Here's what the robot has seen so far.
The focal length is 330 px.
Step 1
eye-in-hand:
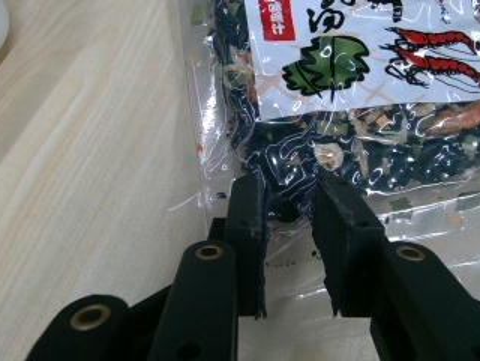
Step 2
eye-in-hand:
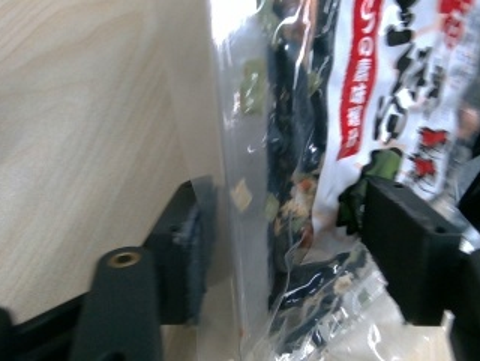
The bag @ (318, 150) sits 3.5 inches from the camera.
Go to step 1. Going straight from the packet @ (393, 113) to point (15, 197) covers 5.9 inches.
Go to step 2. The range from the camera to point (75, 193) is 5.2 inches.
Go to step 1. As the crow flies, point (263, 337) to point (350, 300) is 2.0 inches.
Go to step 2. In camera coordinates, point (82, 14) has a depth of 6.7 inches.
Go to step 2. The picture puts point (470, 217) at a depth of 15.2 inches.
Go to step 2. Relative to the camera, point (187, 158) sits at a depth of 6.2 inches.
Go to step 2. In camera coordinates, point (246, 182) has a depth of 3.2 inches.
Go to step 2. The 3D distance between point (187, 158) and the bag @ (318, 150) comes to 3.2 inches.
